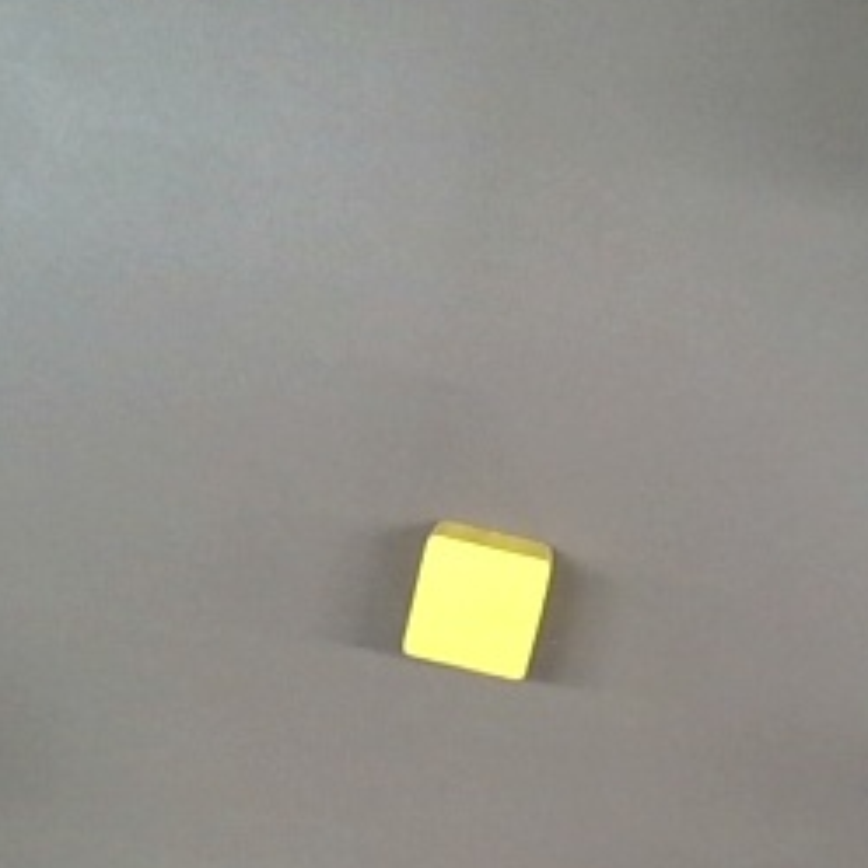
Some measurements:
the yellow block seen at (x=481, y=586)_width = 4.9cm.
the yellow block seen at (x=481, y=586) z-depth = 52.5cm.
